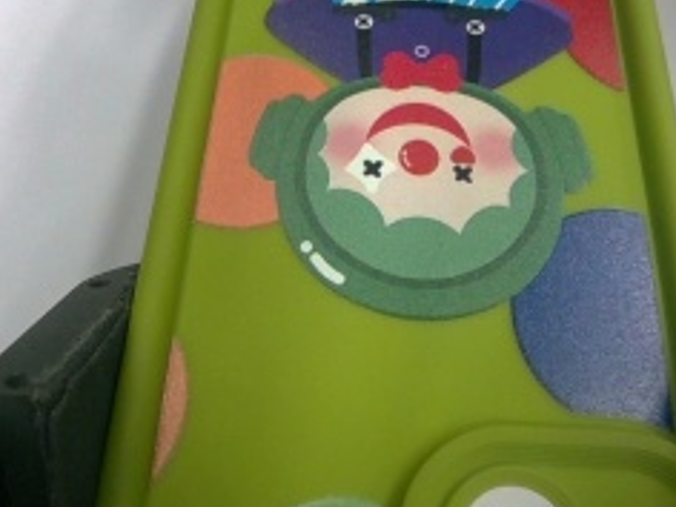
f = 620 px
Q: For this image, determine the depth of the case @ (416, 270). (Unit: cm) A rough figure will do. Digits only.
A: 8
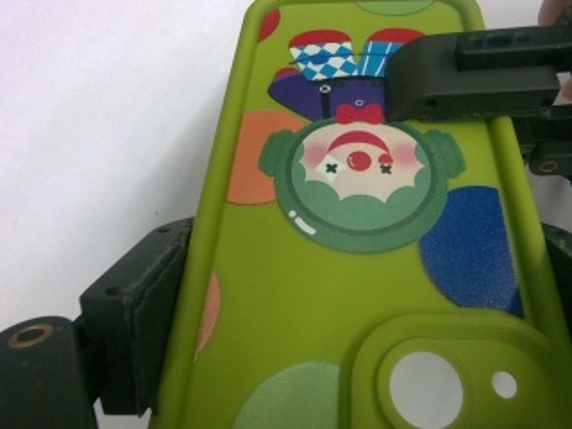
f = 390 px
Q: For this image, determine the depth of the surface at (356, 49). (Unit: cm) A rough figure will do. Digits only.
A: 10
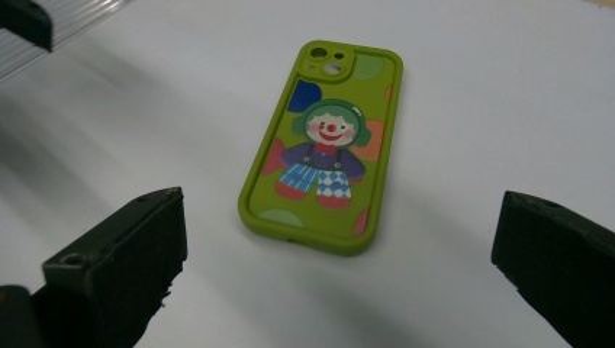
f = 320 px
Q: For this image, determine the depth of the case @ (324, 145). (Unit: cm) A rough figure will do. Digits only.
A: 19
